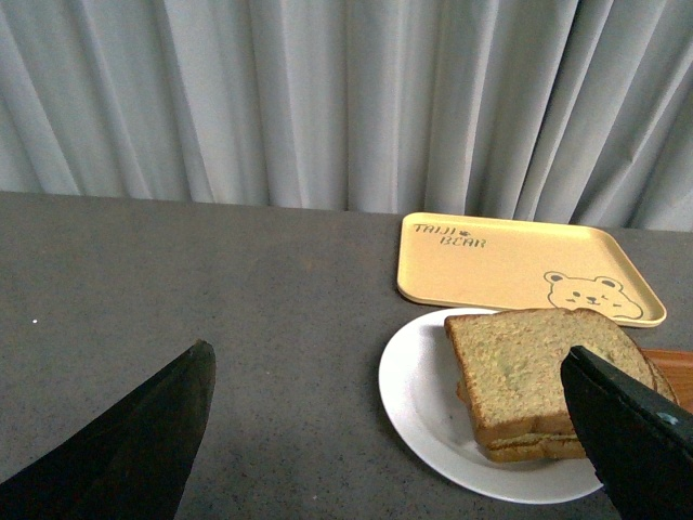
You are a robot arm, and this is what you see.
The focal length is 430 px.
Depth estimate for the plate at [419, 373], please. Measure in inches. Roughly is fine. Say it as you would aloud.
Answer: sixteen inches
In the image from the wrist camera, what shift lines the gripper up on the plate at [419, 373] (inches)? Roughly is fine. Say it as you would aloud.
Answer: two inches to the right, then eight inches down
